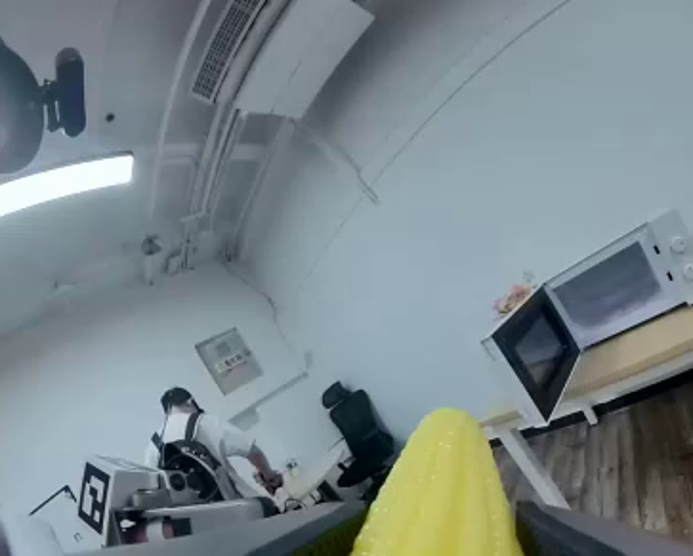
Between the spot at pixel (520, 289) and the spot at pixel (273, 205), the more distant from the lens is the spot at pixel (273, 205).
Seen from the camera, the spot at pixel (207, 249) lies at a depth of 3.1 metres.
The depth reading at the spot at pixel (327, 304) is 2.6 metres.
